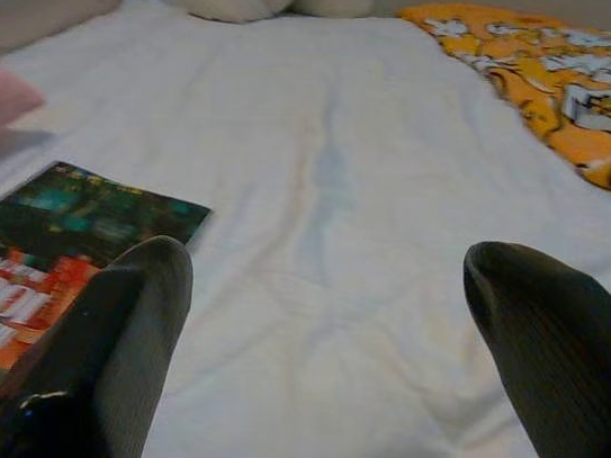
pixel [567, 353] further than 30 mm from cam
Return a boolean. true
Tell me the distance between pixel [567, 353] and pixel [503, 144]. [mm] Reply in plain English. They're about 528 mm apart.
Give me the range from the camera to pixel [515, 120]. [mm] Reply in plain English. The camera is 609 mm from pixel [515, 120].
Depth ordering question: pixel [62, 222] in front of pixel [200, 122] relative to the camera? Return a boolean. true
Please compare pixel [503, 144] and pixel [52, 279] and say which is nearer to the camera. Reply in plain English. It looks like pixel [52, 279] is nearer.
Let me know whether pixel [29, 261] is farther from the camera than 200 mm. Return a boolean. true
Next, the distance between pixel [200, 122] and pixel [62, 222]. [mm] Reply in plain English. approx 240 mm
